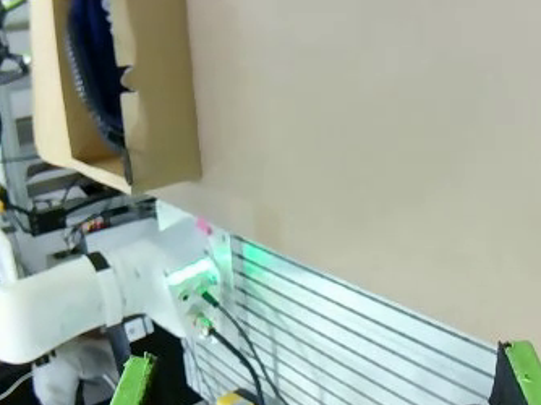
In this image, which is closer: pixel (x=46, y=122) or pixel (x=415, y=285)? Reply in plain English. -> Pixel (x=415, y=285).
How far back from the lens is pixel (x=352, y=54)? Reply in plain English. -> Approximately 42.5 cm.
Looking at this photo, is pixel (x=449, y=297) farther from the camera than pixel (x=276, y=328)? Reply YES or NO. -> NO
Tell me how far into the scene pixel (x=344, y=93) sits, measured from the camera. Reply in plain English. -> Maybe 44.4 cm.
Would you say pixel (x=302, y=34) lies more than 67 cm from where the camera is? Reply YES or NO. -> NO
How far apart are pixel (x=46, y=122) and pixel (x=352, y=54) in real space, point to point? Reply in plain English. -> Somewhere around 53.3 cm.
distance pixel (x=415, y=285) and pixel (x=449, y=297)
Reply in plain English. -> They're about 3.3 cm apart.
